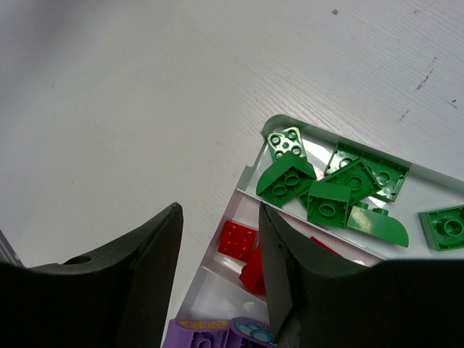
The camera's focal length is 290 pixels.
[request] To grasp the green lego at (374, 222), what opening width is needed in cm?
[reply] 2.4 cm
